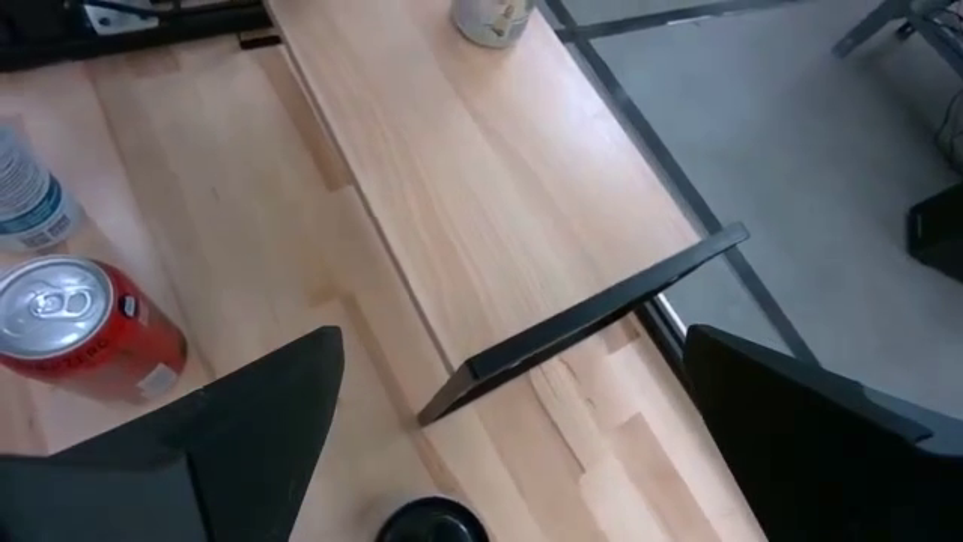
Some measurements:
**Question:** How far is the can @ column 92, row 339 from my fingertips (cm)?
**Answer:** 24.1 cm

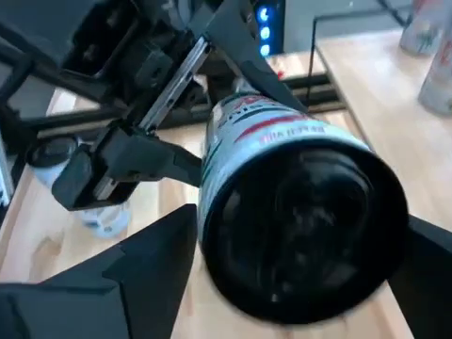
**Question:** How far is the dark lid @ column 50, row 151 from my fingertips (cm)?
**Answer:** 33.5 cm

